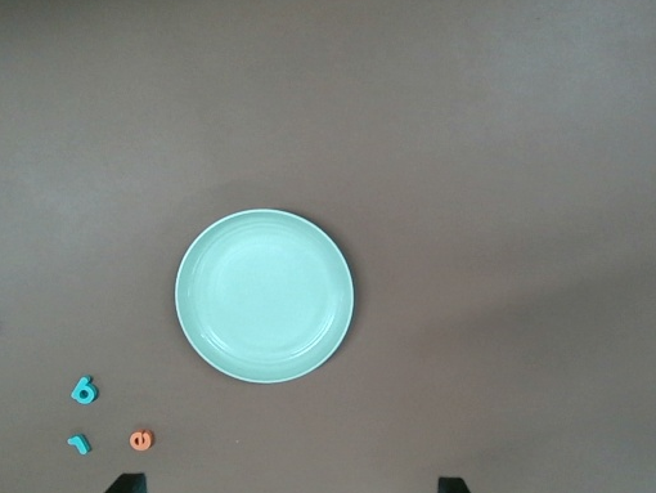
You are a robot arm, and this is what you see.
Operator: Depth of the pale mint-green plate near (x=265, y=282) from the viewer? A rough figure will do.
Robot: The depth is 22 inches.
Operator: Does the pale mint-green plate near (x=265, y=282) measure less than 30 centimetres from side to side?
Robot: yep
